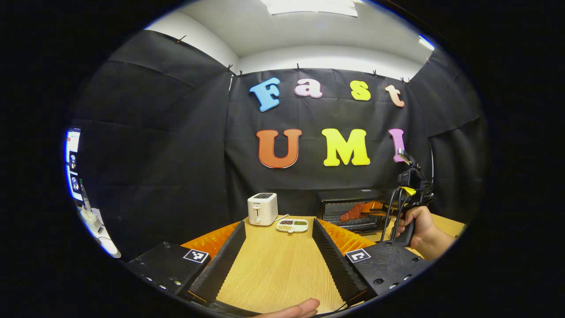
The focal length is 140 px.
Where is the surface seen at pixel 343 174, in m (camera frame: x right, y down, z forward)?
(0.415, 0.096, 0.870)

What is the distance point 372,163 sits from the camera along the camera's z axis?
83.0cm

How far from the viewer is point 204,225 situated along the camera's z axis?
709mm

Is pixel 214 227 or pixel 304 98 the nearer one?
pixel 214 227

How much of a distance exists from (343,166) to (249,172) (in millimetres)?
639

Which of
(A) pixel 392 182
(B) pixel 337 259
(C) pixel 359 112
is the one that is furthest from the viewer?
(C) pixel 359 112

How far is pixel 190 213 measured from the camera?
64.1 centimetres

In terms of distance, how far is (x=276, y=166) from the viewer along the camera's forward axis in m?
0.929

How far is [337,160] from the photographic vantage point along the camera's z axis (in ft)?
2.914

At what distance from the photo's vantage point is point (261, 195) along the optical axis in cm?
74.1

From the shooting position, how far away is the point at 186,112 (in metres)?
0.644

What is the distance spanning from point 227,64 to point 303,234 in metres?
1.625

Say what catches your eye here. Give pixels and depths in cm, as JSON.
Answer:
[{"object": "small divided dish", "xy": [292, 225], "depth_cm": 60.2}]

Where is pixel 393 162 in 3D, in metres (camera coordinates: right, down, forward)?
(0.807, 0.010, 0.779)

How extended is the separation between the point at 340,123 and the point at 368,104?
1.154 ft

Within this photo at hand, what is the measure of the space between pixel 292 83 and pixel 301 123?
0.436 metres

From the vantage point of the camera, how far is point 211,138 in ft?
2.672
